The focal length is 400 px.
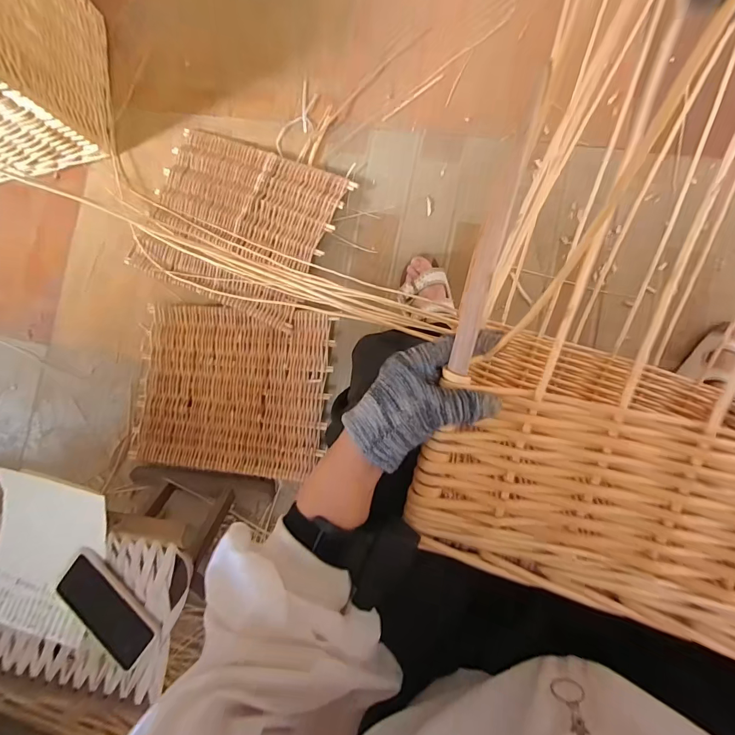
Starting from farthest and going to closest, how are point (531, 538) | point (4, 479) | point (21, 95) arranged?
1. point (21, 95)
2. point (4, 479)
3. point (531, 538)

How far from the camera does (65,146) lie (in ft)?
2.967

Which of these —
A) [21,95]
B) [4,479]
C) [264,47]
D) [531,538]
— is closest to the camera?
[531,538]

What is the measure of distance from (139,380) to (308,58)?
2.546ft

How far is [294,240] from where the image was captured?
0.825 metres

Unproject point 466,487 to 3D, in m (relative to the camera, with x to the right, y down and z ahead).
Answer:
(0.080, 0.097, 0.328)

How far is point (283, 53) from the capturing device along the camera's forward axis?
0.863m

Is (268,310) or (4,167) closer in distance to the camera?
(268,310)

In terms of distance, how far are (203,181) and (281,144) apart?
7.34 inches

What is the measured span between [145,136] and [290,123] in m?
0.342

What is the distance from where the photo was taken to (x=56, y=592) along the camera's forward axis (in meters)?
0.560

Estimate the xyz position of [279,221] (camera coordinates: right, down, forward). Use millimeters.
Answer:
(-182, -301, 836)

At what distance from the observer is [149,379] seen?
877mm

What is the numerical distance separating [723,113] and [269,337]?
0.765 m

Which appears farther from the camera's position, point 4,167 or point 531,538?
point 4,167

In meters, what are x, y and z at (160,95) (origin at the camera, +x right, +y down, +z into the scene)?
(-0.466, -0.615, 0.913)

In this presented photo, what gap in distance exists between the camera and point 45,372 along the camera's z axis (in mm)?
936

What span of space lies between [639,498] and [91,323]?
106.2cm

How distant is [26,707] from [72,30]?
1353 millimetres

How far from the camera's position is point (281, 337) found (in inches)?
32.49

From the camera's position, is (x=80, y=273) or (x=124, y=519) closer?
(x=124, y=519)

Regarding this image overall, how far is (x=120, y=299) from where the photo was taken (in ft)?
2.974

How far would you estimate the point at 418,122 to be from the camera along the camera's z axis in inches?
32.44
